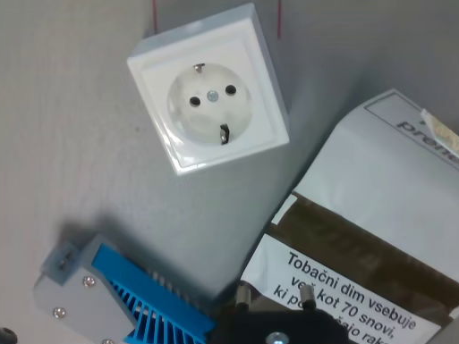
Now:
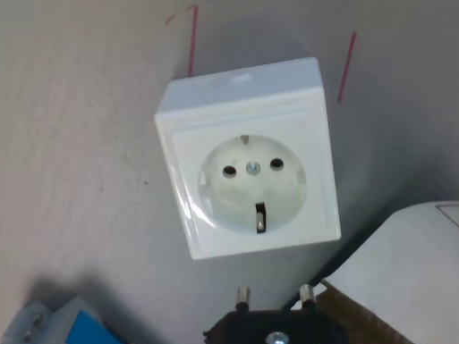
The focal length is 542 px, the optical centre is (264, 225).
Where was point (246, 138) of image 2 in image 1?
[199, 67]
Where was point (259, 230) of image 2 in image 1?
[222, 142]
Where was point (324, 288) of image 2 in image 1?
[295, 198]
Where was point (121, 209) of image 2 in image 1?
[120, 154]
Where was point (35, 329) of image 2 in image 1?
[67, 260]
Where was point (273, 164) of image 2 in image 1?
[228, 91]
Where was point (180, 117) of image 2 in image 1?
[145, 58]
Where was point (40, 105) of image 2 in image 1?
[44, 76]
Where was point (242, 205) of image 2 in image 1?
[210, 127]
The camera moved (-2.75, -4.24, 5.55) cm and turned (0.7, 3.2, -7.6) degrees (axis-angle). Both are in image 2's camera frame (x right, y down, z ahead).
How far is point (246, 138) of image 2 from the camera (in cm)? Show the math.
Same point in image 1: (199, 67)
Lens distortion: small
Corrected for the turn = (199, 67) rotated by (-0.7, -3.2, 7.6) degrees = (190, 64)
Parallax in y = 64 - 138 = -74 px
Pixels from centre = 64 - 225 = -161 px
Depth = (focal length * move down - pixels from centre * move ahead) / parallax = (542 * (-4.24) - (-161) * 5.55) / (-74) = (-2298.08 - (-893.55)) / (-74) = -1404.53 / (-74) = 19.0 cm
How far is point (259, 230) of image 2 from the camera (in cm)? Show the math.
Same point in image 1: (222, 142)
Lens distortion: small
Corrected for the turn = (222, 142) rotated by (-0.7, -3.2, 7.6) degrees = (203, 141)
Parallax in y = 141 - 230 = -89 px
Pixels from centre = 141 - 225 = -84 px
Depth = (focal length * move down - pixels from centre * move ahead) / parallax = (542 * (-4.24) - (-84) * 5.55) / (-89) = (-2298.08 - (-466.2)) / (-89) = -1831.88 / (-89) = 20.6 cm
